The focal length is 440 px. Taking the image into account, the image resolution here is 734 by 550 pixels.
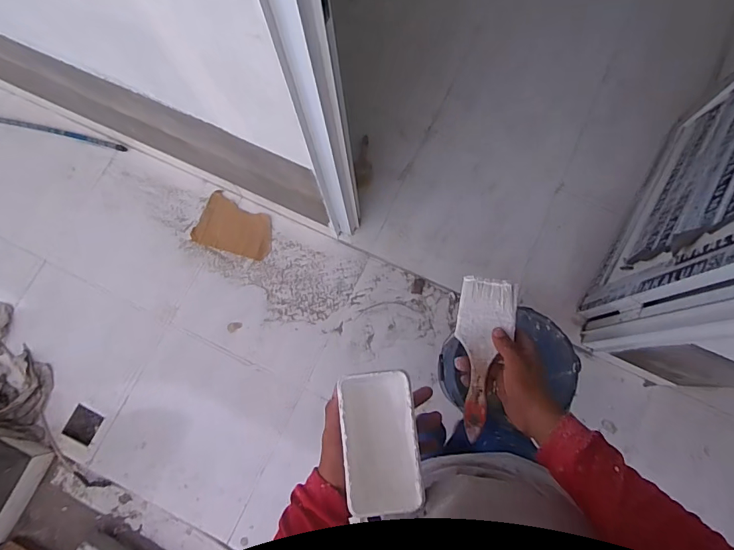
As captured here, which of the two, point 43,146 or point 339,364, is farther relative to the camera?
point 43,146

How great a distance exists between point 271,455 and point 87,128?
134.3 centimetres

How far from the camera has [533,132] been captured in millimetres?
1581

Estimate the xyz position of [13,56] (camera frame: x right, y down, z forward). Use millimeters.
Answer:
(-1001, -621, 1280)

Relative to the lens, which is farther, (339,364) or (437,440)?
(339,364)

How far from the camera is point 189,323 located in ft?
4.972

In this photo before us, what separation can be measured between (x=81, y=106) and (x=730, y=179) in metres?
1.829

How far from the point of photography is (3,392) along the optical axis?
1.497 m

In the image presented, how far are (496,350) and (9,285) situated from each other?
5.797ft

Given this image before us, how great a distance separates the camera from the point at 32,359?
153.1 centimetres

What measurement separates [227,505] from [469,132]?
148.4 cm

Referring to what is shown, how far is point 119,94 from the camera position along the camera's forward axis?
1194mm

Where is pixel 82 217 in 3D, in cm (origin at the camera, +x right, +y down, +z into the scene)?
(-103.7, -21.3, 164.2)

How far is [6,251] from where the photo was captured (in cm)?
163.0

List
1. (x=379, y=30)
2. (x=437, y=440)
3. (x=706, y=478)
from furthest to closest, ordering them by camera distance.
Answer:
(x=379, y=30) → (x=706, y=478) → (x=437, y=440)

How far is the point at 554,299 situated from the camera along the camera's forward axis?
1.419 m

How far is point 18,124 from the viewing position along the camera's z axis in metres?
1.686

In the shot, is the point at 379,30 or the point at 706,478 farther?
the point at 379,30

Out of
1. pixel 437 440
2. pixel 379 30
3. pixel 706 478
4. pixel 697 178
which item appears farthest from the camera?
pixel 379 30

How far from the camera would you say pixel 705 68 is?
5.214 ft

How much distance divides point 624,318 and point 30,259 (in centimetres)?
196.1

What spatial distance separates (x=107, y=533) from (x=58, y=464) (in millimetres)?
286

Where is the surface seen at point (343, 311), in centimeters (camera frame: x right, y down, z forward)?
(-7.6, 12.2, 149.3)
